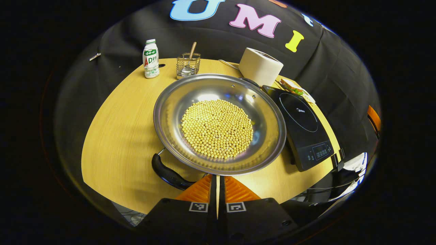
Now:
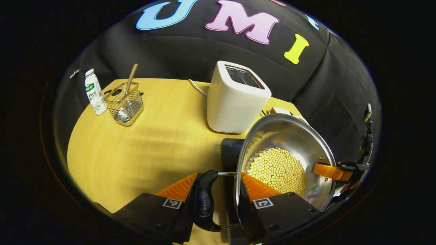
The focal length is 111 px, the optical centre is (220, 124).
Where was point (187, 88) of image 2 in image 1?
[222, 65]
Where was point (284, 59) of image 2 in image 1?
[285, 48]
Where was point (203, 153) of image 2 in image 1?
hidden
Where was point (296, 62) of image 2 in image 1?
[294, 50]
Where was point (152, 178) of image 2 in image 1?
hidden
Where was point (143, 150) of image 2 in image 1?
hidden
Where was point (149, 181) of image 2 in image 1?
hidden
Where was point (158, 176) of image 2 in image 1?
hidden
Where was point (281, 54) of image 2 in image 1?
[283, 45]
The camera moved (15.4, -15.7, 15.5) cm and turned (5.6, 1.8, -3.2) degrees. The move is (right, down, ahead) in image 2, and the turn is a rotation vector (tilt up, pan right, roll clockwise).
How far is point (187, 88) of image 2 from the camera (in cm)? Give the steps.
In image 1: (222, 65)
Lens distortion: too large to triangulate
Estimated depth ≈ 43.5 cm
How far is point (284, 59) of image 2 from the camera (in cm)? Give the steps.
In image 1: (285, 48)
Lens distortion: too large to triangulate
Estimated depth ≈ 48.7 cm
